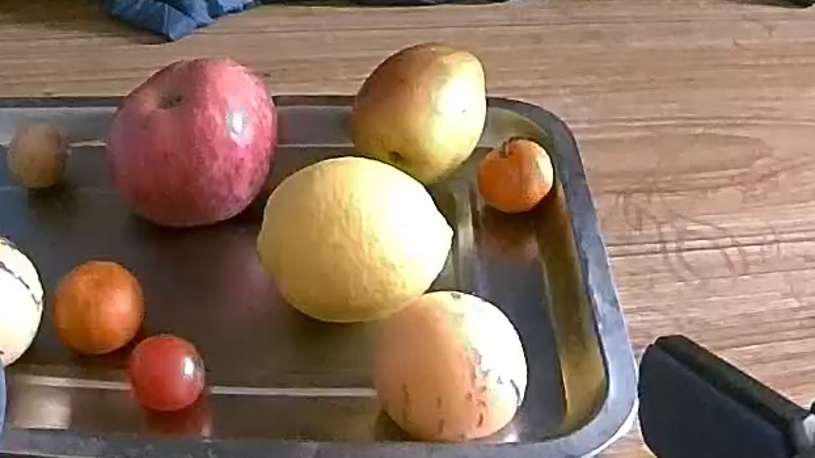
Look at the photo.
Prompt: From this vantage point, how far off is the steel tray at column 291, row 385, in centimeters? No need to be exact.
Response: 31 cm

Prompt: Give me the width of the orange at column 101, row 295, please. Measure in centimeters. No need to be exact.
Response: 3 cm

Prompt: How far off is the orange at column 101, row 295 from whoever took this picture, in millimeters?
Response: 319 mm

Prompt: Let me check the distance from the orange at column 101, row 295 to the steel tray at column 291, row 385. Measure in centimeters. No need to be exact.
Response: 7 cm

